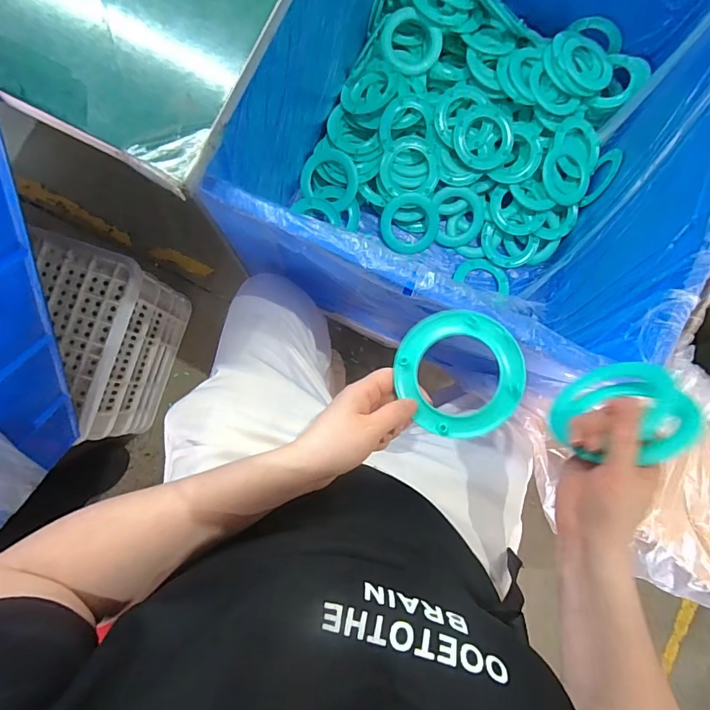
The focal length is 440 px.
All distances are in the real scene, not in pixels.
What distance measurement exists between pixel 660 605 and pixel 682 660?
204 mm

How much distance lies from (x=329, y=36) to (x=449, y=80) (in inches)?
10.83

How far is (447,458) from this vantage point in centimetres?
54.4

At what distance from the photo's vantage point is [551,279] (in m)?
0.77

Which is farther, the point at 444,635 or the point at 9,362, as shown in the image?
the point at 9,362

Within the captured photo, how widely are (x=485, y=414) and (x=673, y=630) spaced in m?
1.22

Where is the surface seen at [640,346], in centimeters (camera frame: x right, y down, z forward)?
(30.4, -0.8, 47.0)

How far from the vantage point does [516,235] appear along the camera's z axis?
2.712 feet

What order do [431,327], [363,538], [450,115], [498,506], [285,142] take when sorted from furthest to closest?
[450,115]
[285,142]
[498,506]
[431,327]
[363,538]

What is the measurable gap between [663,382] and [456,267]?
0.52 m

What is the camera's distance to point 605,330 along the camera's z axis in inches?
21.87

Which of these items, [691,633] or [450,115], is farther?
[691,633]

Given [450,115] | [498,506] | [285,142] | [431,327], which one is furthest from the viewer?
[450,115]

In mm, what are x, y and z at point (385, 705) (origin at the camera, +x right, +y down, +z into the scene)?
(13, 156, 189)

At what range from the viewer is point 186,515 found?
0.32 meters

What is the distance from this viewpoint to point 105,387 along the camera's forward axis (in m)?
0.80

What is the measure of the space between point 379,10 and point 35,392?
2.715ft

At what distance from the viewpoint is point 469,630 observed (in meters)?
0.23

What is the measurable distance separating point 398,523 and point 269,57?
503mm

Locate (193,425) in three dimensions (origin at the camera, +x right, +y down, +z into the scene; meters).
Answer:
(-0.182, 0.080, 0.495)

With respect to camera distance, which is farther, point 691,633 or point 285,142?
point 691,633

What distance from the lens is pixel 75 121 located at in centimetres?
38.7

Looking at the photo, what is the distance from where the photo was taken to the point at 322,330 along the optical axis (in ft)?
2.31
